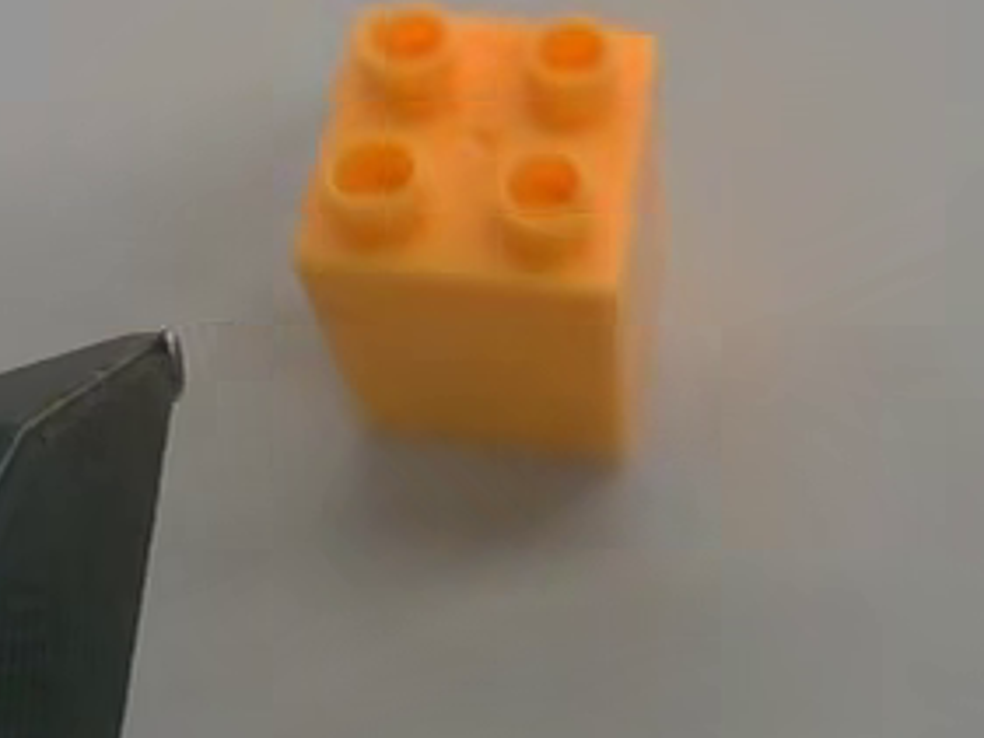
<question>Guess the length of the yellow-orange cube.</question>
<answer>0.043 metres</answer>
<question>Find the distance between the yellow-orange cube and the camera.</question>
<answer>0.121 metres</answer>
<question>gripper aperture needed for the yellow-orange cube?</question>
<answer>0.029 metres</answer>
